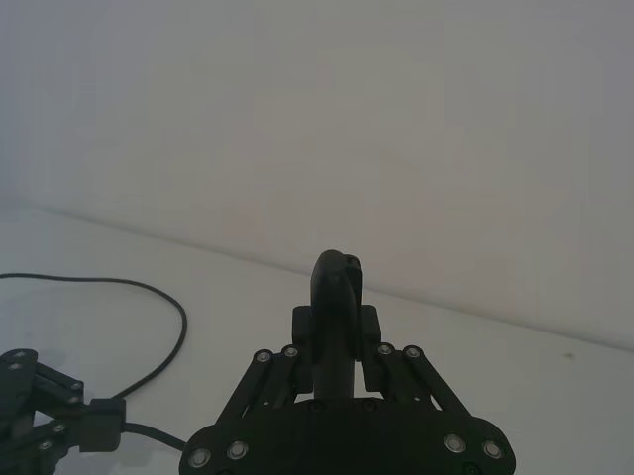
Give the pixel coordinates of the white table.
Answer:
(475, 346)
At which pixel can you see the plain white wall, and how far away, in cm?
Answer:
(298, 119), 46.5 centimeters
